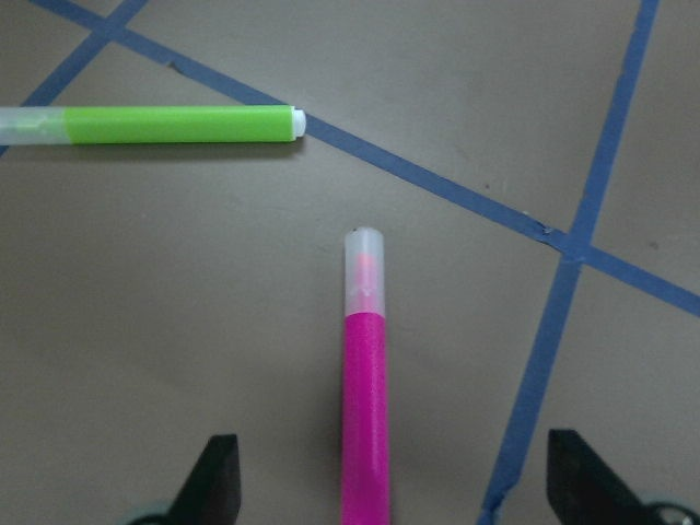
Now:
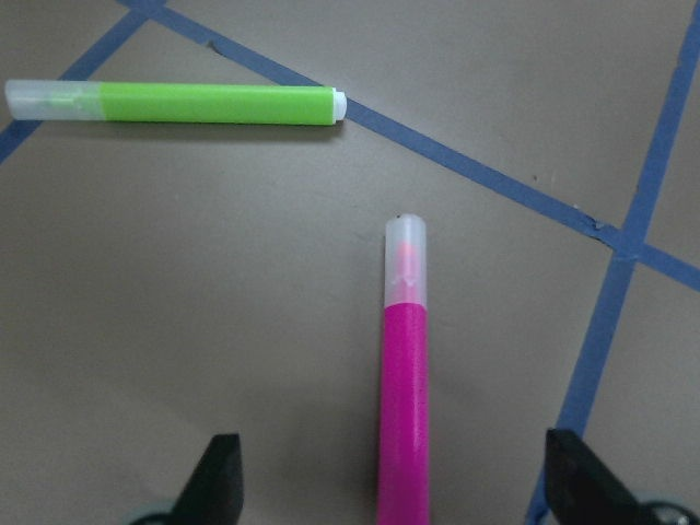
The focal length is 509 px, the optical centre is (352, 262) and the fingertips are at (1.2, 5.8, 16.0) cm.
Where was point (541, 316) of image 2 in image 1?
[494, 319]
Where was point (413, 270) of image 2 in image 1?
[371, 281]
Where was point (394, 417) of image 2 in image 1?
[355, 423]
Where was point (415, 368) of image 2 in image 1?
[374, 374]
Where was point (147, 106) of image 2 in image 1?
[111, 130]
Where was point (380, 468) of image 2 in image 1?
[343, 464]
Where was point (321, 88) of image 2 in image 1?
[280, 106]
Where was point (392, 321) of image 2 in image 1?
[351, 329]
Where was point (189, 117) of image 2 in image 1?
[153, 138]
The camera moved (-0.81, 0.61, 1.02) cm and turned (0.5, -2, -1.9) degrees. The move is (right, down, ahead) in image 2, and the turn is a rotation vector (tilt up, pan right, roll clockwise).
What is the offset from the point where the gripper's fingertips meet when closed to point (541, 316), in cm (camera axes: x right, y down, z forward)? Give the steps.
Same point in image 1: (494, 319)
Lens distortion: small
With the camera's turn undone = (494, 319) rotated by (-0.5, 2, 1.9) degrees = (511, 329)
Disparity in x = 511 - 541 = -30 px
Pixels from centre = 511 - 352 = 159 px
Depth = (focal length · move right - pixels from centre · move ahead) / disparity = (509 · (-0.81) - 159 · 1.02) / (-30) = (-412.29 - 162.18) / (-30) = -574.47 / (-30) = 19.1 cm
Right of the camera = (x - centre x) · depth / focal length = (541 - 352) · 19.1 / 509 = 7.1 cm
Down from the camera = (y - centre y) · depth / focal length = (316 - 262) · 19.1 / 509 = 2.0 cm
Offset = (right, down, depth) - fingertips = (7.1, 2.0, 19.1) - (1.2, 5.8, 16.0) = (5.9, -3.8, 3.1) cm
Is that point where the fingertips would close? no
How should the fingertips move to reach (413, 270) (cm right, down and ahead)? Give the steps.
Same point in image 1: (371, 281)
Lens distortion: small
With the camera's turn undone = (371, 281) rotated by (-0.5, 2, 1.9) degrees = (388, 286)
Disparity in x = 388 - 413 = -25 px
Pixels from centre = 388 - 352 = 36 px
Depth = (focal length · move right - pixels from centre · move ahead) / disparity = (509 · (-0.81) - 36 · 1.02) / (-25) = (-412.29 - 36.72) / (-25) = -449.01 / (-25) = 18.0 cm
Right of the camera = (x - centre x) · depth / focal length = (413 - 352) · 18.0 / 509 = 2.2 cm
Down from the camera = (y - centre y) · depth / focal length = (270 - 262) · 18.0 / 509 = 0.3 cm
Offset = (right, down, depth) - fingertips = (2.2, 0.3, 18.0) - (1.2, 5.8, 16.0) = (1.0, -5.5, 2.0) cm
Is that point where the fingertips would close? no
